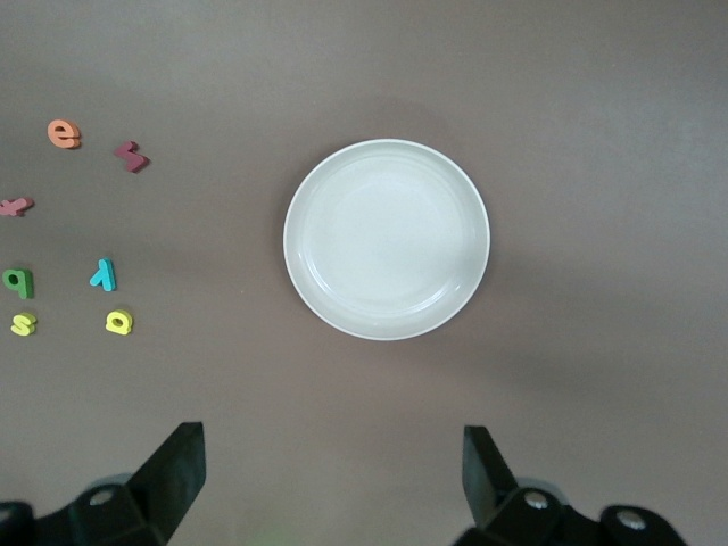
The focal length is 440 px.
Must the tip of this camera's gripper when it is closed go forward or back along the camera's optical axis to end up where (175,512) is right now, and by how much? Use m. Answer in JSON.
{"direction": "back", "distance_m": 0.037}

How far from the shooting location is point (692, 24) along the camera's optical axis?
0.385 meters

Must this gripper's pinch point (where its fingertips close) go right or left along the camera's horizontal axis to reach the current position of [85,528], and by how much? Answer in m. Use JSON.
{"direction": "left", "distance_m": 0.051}

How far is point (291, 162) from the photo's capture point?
0.429 metres

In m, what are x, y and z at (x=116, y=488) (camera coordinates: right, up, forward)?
(-0.064, -0.055, 0.112)

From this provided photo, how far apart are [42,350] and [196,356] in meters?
0.179

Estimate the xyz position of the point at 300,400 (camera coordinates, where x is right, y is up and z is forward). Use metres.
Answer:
(-0.076, -0.146, 0.507)

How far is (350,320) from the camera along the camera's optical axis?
0.459 m

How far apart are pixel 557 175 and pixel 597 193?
4.5cm

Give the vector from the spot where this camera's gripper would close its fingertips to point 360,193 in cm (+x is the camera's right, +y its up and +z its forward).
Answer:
(0.4, 13.8, 26.5)

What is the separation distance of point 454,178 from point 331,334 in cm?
20.9

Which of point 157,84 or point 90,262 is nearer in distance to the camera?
point 157,84

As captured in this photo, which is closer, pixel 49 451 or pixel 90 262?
pixel 90 262

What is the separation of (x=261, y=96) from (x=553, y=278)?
1.122 feet

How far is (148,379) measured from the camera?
0.506 metres

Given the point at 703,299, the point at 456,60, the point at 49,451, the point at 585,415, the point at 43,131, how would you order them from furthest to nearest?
the point at 49,451 > the point at 585,415 > the point at 703,299 > the point at 43,131 > the point at 456,60

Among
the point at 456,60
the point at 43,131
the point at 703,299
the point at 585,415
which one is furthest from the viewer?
the point at 585,415

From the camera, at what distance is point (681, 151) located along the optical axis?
415mm

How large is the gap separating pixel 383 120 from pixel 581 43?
18.9 centimetres

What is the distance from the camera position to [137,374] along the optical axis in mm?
505

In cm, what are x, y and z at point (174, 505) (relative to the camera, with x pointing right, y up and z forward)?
(-5.6, -6.7, 12.7)

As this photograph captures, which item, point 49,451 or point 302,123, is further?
point 49,451

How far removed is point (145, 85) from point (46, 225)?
184 millimetres

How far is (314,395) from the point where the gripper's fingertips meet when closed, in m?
0.353

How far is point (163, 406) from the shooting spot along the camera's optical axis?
1.696 ft

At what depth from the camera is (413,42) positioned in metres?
0.395

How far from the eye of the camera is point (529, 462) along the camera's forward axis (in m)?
0.519
